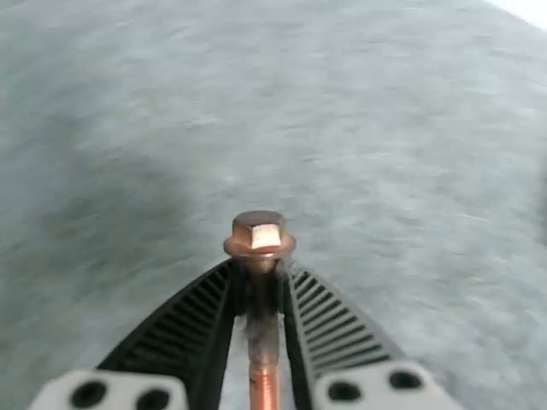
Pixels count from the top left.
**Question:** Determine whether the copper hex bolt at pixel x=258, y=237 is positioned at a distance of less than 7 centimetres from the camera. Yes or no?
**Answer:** No

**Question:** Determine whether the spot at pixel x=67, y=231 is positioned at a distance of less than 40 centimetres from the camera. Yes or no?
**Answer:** Yes

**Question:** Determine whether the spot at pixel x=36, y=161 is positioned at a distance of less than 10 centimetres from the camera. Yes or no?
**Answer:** No

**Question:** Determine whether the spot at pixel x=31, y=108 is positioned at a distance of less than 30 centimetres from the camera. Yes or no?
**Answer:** Yes

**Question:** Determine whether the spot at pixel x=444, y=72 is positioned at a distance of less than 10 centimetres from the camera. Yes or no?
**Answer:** No

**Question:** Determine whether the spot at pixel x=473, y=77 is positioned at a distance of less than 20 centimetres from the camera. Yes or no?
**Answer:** No

